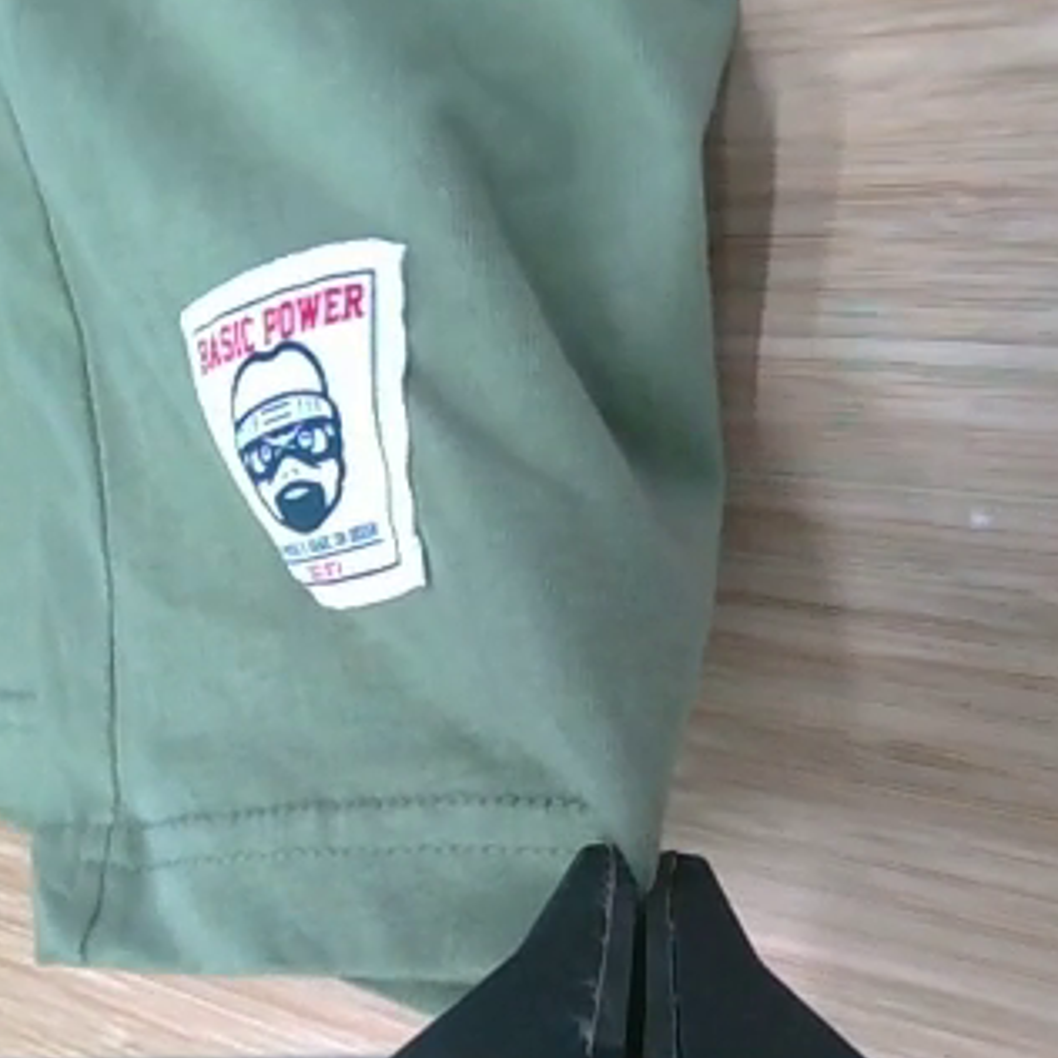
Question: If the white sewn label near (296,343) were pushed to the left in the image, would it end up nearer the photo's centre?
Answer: no

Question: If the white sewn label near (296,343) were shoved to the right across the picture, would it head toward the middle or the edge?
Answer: the middle

